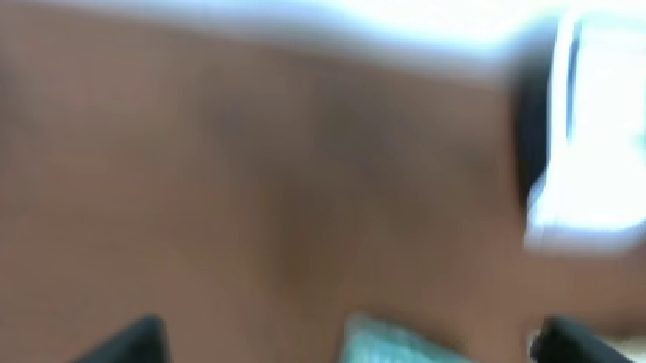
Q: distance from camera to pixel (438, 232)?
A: 38.8 cm
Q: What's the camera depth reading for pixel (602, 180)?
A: 34.6 cm
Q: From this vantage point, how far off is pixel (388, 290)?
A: 36.3 cm
